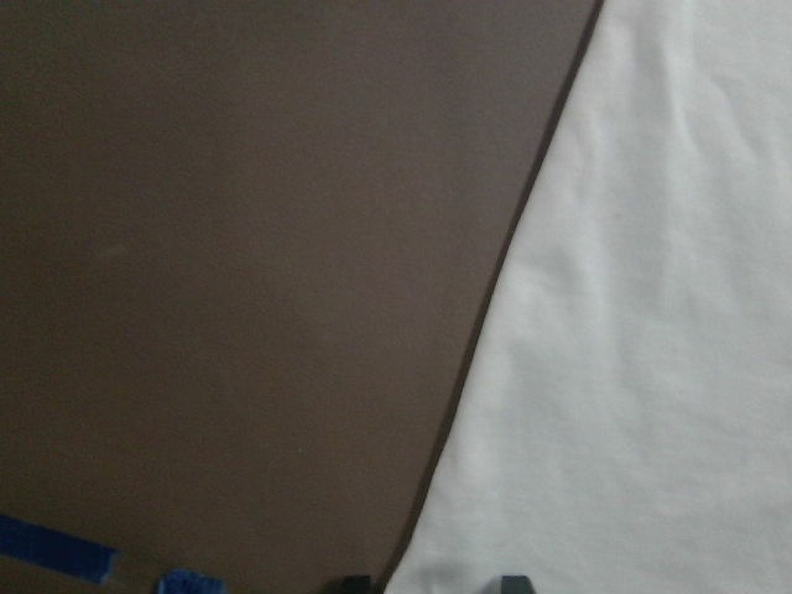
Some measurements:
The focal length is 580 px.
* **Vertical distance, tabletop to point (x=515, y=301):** 0 cm
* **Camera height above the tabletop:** 15 cm
